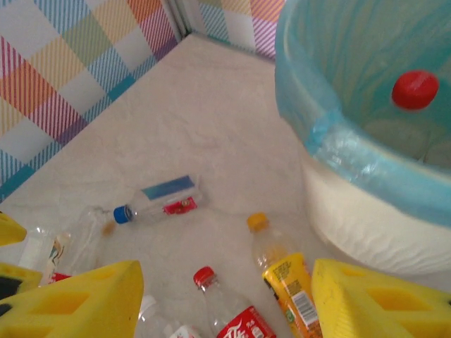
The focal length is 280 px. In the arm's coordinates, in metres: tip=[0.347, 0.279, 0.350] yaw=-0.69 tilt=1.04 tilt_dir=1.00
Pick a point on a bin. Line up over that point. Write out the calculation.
Bin: at (366, 225)
Going straight down, the gripper lands at: (274, 327)
Error right in the picture ≈ 0.090 m
Error up in the picture ≈ 0.062 m
Picture right, in the arm's axes = (cos(yaw), sin(yaw)) = (cos(-0.69), sin(-0.69)) = (0.771, -0.637)
Picture up, in the arm's axes = (-sin(yaw), cos(yaw)) = (0.637, 0.771)
Move = error right · picture right + error up · picture up = 0.090 · (0.771, -0.637) + 0.062 · (0.637, 0.771) = (0.109, -0.010) m
Goal = tip + move = (0.347, 0.279) + (0.109, -0.010) = (0.456, 0.269) m
Length of the move = √(0.109² + (-0.010)²) = 0.109 m
Already lined up (within 0.02 m)? 0.109 ≥ 0.02, so no
